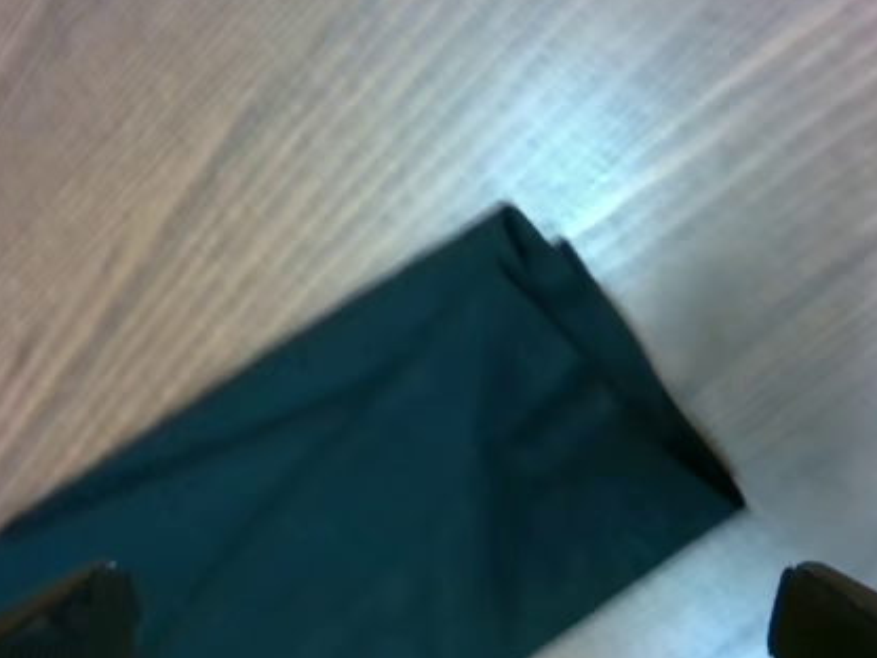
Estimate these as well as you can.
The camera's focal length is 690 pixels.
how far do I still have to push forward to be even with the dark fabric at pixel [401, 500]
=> ~0.154 m
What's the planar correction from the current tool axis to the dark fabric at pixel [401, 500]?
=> left by 0.022 m and down by 0.100 m
